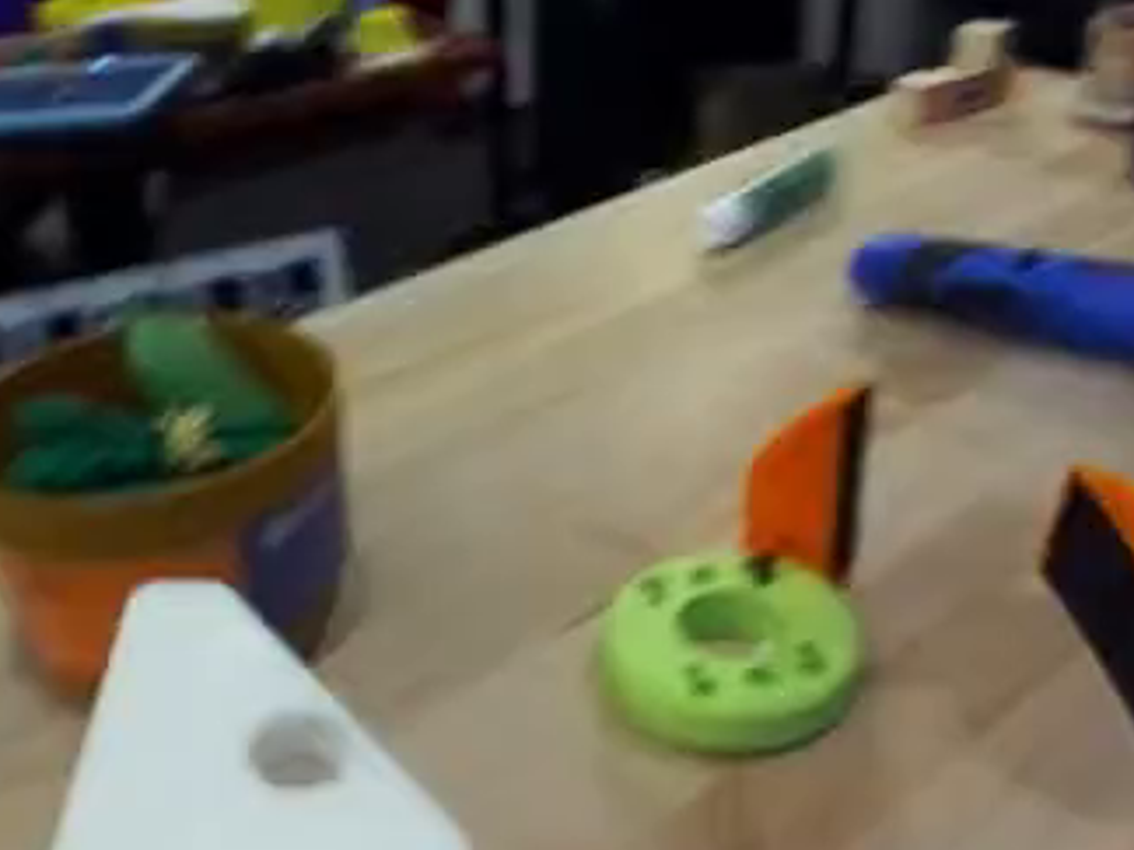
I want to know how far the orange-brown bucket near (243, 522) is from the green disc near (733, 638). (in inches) about 7.2 in
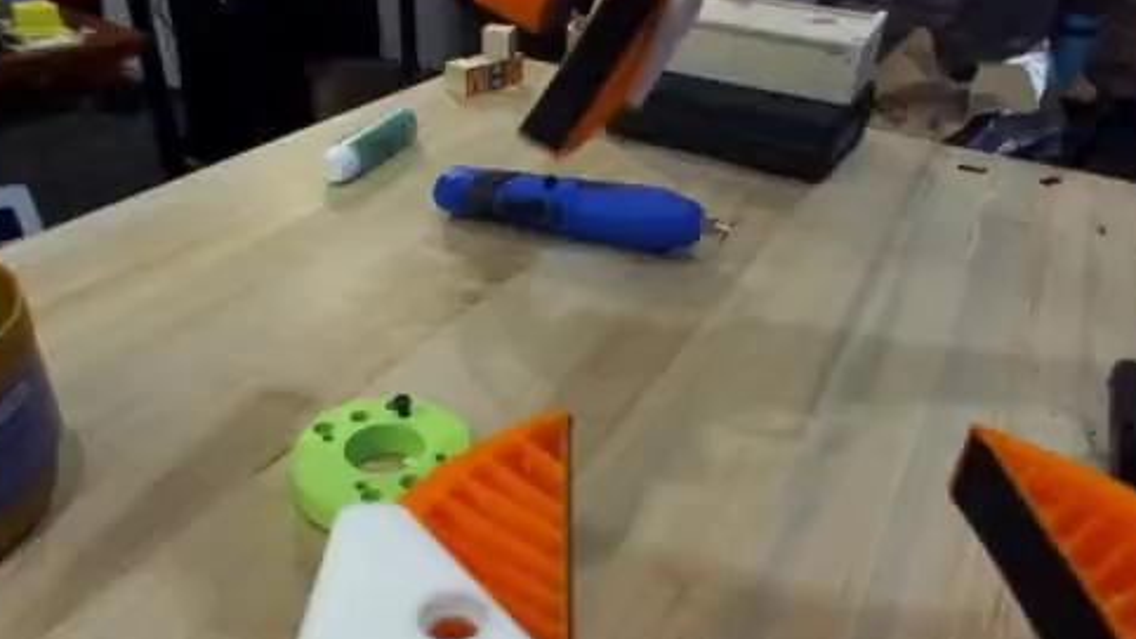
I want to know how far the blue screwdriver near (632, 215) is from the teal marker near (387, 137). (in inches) about 10.6 in
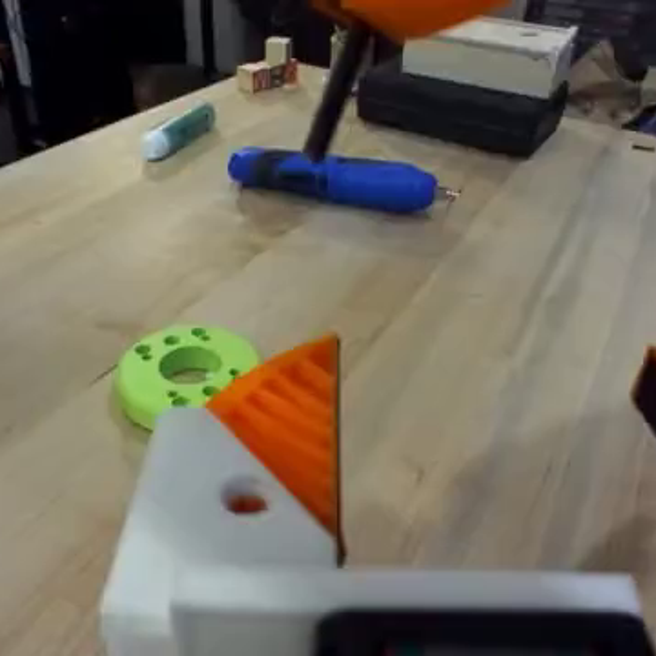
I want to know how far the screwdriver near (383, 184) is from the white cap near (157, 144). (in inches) about 10.0 in
